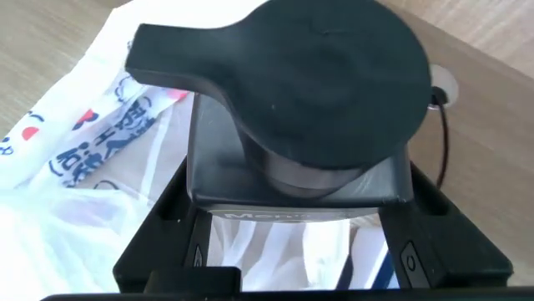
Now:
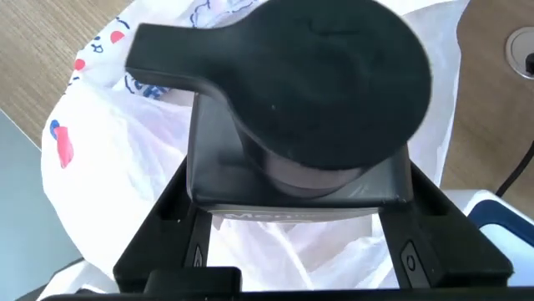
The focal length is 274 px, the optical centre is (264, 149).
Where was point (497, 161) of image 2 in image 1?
hidden
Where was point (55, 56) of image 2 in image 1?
out of view
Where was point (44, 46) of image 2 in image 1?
out of view
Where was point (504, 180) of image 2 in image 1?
hidden
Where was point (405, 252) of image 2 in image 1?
on the gripper
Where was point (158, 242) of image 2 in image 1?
on the gripper
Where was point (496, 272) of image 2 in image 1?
on the gripper
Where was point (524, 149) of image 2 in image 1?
[442, 168]
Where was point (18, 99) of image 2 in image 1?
out of view
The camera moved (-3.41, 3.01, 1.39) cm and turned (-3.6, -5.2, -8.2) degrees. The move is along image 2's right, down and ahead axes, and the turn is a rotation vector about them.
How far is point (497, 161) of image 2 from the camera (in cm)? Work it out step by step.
Match in image 1: hidden, so can't triangulate
Depth by eye ≈ 24.3 cm
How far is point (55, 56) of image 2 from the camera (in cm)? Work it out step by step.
Match in image 1: out of view, so can't triangulate
Depth by eye ≈ 27.3 cm
